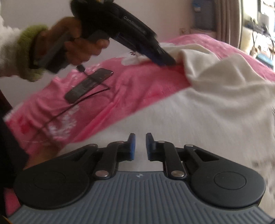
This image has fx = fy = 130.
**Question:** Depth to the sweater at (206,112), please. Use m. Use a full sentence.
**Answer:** The camera sees the sweater at (206,112) at a depth of 0.242 meters.

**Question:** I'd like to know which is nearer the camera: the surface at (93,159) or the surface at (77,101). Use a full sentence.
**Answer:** Between the surface at (93,159) and the surface at (77,101), the lens is nearest to the surface at (93,159).

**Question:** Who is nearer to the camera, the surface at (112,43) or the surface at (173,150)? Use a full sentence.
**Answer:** When the surface at (112,43) and the surface at (173,150) are compared by distance to the camera, the closer is the surface at (173,150).

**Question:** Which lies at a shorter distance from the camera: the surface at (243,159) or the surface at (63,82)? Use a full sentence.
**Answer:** Between the surface at (243,159) and the surface at (63,82), the one closer to the camera is the surface at (243,159).

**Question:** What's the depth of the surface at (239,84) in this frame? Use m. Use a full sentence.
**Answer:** The surface at (239,84) lies at roughly 0.256 meters from the camera.

